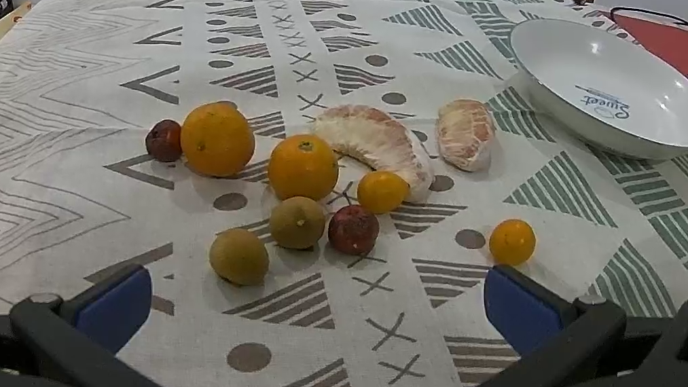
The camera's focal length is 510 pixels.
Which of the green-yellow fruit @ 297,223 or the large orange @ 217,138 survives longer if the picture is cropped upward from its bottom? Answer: the large orange
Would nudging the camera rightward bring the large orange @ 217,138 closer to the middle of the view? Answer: no
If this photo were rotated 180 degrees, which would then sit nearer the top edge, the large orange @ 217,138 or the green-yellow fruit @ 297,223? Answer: the green-yellow fruit
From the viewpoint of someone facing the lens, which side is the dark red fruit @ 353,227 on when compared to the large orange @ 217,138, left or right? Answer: left
